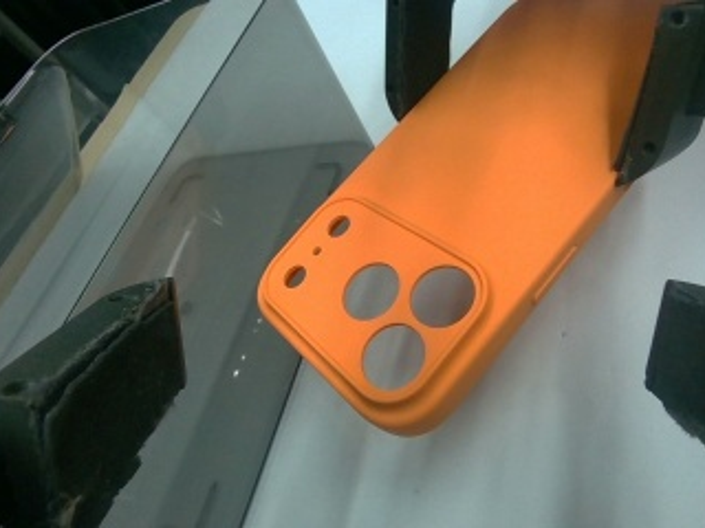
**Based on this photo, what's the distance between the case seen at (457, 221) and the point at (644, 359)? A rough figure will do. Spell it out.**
seventy-nine millimetres

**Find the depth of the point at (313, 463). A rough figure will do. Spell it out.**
one hundred eighty-one millimetres

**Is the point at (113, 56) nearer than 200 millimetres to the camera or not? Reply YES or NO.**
NO

